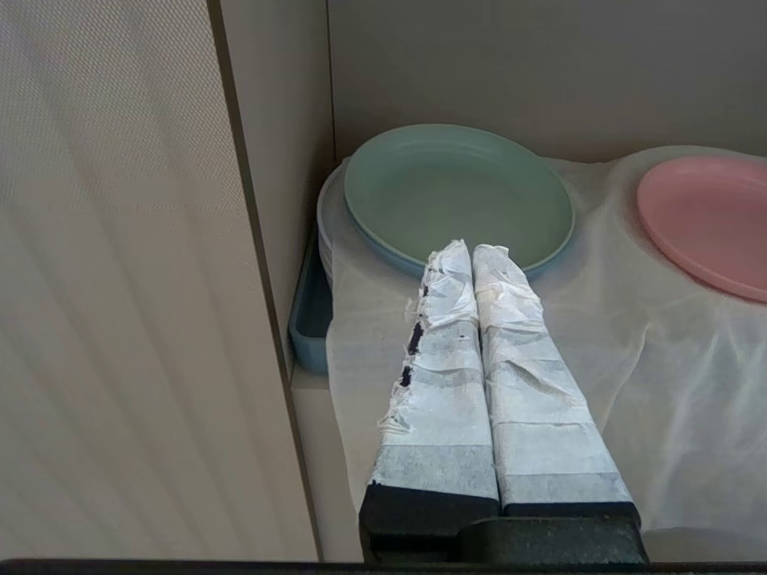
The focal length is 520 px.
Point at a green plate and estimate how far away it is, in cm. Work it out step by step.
Pixel: (446, 184)
Edge pixels: (345, 199), (568, 197)
Span in the image = sqrt((568 - 345)**2 + (199 - 197)**2) = 223 px
Actual span ~ 19.5 cm
Distance = focal length * actual span / span in the image = 520 * 19.5 / 223 = 45.5 cm
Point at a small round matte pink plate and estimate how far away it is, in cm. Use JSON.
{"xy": [748, 226], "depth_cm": 47.9}
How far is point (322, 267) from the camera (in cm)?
41.4
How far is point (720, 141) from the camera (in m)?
0.625
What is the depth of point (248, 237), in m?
0.269
